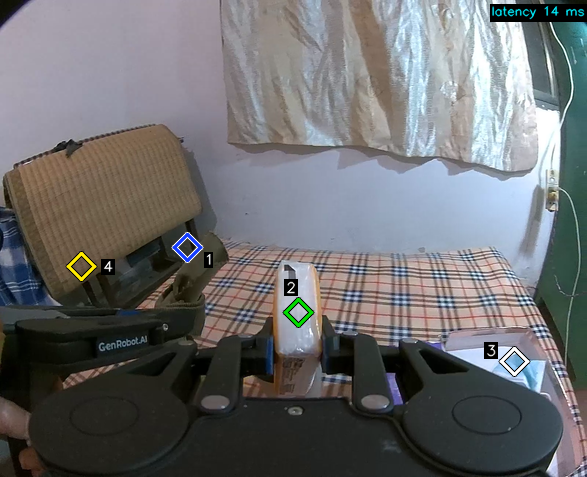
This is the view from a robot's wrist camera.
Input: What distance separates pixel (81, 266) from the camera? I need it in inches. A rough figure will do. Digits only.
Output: 28
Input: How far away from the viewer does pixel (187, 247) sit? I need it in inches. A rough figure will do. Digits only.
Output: 57
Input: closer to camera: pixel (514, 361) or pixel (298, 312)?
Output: pixel (298, 312)
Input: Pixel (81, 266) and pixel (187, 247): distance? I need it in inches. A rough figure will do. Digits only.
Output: 30
